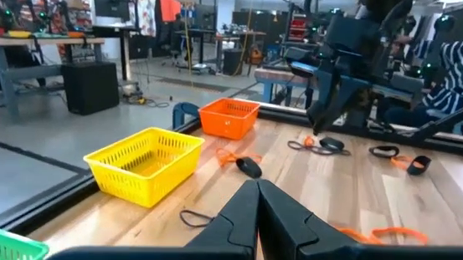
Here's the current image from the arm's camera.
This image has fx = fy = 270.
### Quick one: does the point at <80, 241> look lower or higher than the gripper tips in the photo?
Lower

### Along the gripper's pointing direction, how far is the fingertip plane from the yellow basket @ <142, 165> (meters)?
0.327 m

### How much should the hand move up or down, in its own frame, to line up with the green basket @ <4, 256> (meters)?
Down by 0.114 m

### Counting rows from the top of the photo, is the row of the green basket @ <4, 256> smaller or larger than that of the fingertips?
Larger

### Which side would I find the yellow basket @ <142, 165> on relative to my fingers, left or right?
Left

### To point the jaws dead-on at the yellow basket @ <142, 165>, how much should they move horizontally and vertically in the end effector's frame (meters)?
Left by 0.168 m; down by 0.135 m

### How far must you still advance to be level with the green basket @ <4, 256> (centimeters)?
8.9 cm

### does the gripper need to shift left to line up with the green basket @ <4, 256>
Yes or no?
Yes

